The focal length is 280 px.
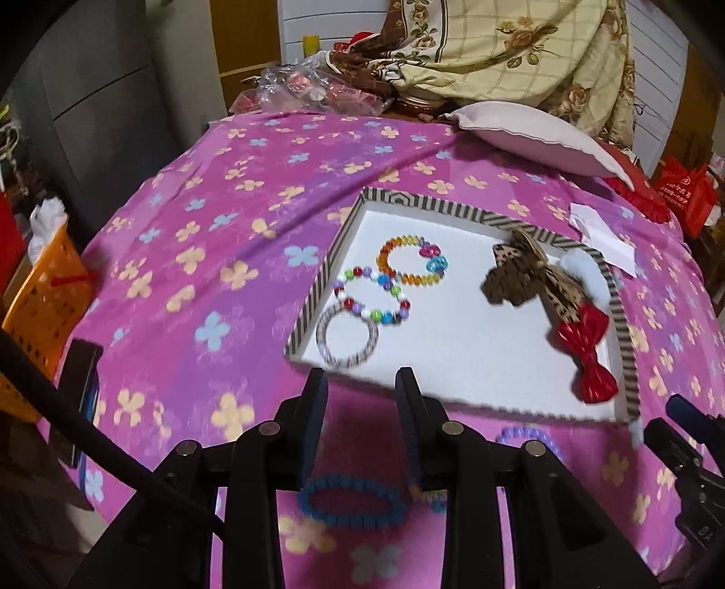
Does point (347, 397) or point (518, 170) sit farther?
point (518, 170)

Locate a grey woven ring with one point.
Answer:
(347, 335)

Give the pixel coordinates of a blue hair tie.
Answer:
(351, 501)

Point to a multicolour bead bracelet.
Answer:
(372, 297)

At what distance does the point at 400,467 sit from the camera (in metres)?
0.180

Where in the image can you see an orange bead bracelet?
(410,267)

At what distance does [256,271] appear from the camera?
28.6 centimetres

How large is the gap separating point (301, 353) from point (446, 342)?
0.125 m

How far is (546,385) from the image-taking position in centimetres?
21.0

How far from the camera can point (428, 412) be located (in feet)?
0.286

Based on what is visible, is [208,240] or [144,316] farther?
[208,240]

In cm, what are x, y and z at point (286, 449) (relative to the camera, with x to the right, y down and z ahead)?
(-2.2, 4.2, 7.1)

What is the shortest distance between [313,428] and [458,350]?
17.8 cm

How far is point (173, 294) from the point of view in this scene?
25.8 cm

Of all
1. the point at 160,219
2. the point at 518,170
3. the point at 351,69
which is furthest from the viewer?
the point at 351,69

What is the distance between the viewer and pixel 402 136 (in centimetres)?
51.0

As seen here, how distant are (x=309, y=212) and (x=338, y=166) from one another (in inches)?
5.69

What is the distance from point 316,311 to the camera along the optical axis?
0.241 meters

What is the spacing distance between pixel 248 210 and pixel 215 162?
8.85 inches

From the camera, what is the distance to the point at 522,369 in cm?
22.1

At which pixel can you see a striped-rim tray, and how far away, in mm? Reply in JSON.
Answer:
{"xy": [313, 299], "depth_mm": 230}

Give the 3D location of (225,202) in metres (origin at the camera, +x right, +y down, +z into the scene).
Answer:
(-0.210, -0.156, 0.370)
